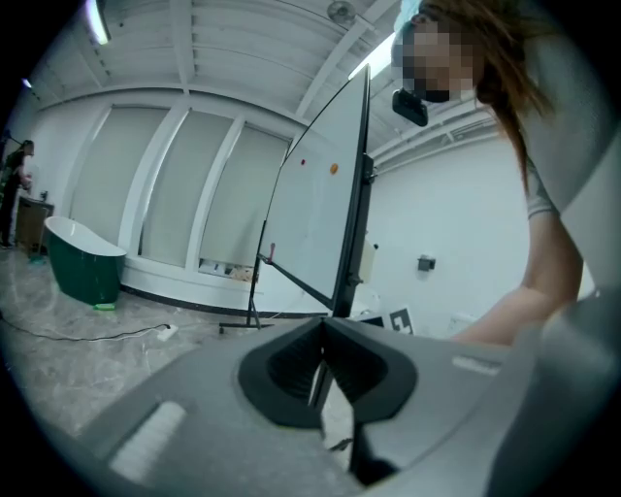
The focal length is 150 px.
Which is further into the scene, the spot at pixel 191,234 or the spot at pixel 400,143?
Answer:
The spot at pixel 400,143.
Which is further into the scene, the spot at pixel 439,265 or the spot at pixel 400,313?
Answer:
The spot at pixel 439,265.
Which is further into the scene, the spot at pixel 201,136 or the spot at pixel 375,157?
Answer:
The spot at pixel 375,157.
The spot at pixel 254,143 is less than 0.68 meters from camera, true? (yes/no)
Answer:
No.
